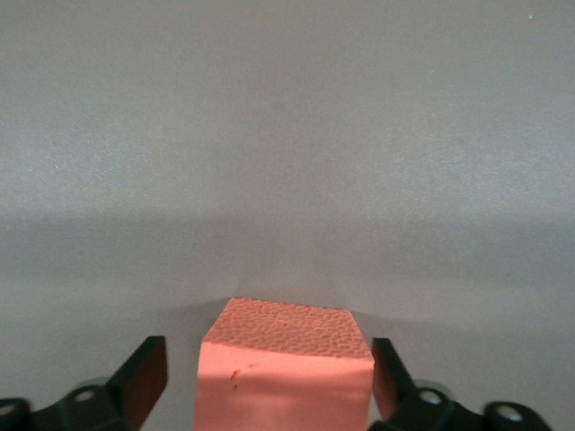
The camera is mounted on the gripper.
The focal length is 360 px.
closer to camera: the spot at (x=249, y=414) or the spot at (x=26, y=139)? Reply in plain English.
Should be the spot at (x=249, y=414).
Say the depth of the spot at (x=22, y=395). Measure in m. Reply in plain English.
The camera is 0.179 m from the spot at (x=22, y=395).
What's the depth of the spot at (x=146, y=176) in this frame, in m? Reply in plain English.
Somewhere near 0.173 m.
How much distance separates the camera from the spot at (x=128, y=315), in m? Reply in plain English.
It's roughly 0.176 m from the lens.
Check whether the distance from the camera to the spot at (x=139, y=334) exceeds 0.27 m. Yes or no?
no
